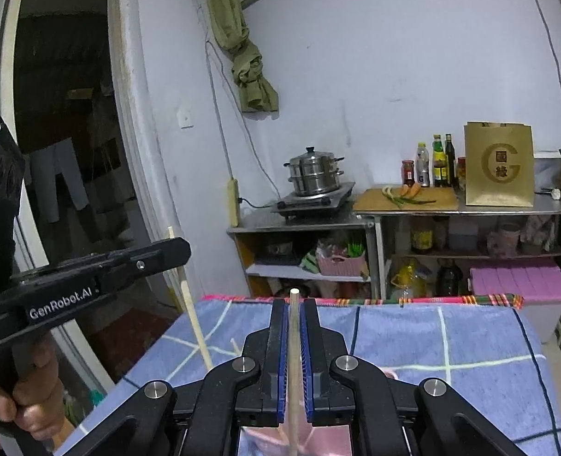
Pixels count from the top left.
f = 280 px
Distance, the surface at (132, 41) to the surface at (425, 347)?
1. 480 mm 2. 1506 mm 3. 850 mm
2

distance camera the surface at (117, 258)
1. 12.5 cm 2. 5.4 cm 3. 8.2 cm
1

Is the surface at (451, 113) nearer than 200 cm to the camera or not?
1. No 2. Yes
2

